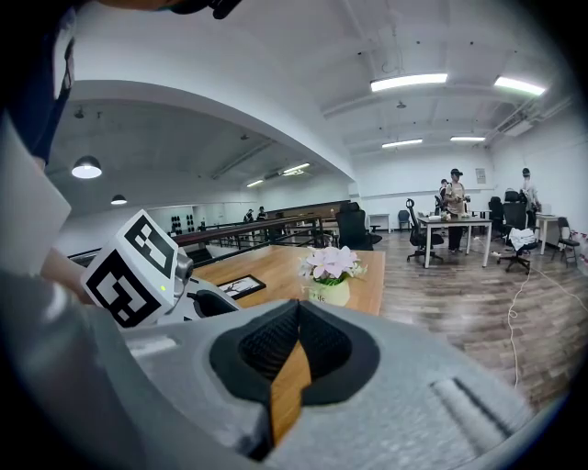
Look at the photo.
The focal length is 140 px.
### How far does the camera sit from the spot at (198, 141)?
(a) 8.8 ft
(b) 17.2 ft
(c) 4.5 ft
a

### farther from camera: the spot at (354, 216) or the spot at (334, 330)?
(a) the spot at (354, 216)
(b) the spot at (334, 330)
a

### How much farther off is the spot at (258, 195) than the spot at (286, 151)?
(a) 1.9 ft
(b) 4.2 ft
b

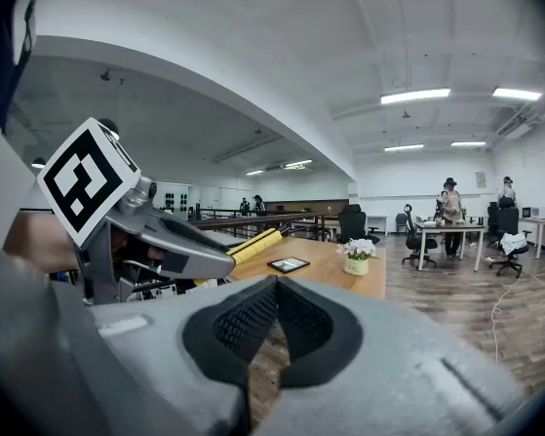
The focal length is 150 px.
### How far does the camera sit from the spot at (309, 111)?
(a) 12.6 ft
(b) 7.4 ft
b

### farther from camera: the spot at (214, 163) or the spot at (403, 238)?
(a) the spot at (403, 238)
(b) the spot at (214, 163)
b

### How much farther off is the spot at (156, 131) than the spot at (172, 98)?
(a) 3.4 ft
(b) 1.5 ft
(c) 1.0 ft
(d) 2.2 ft
a

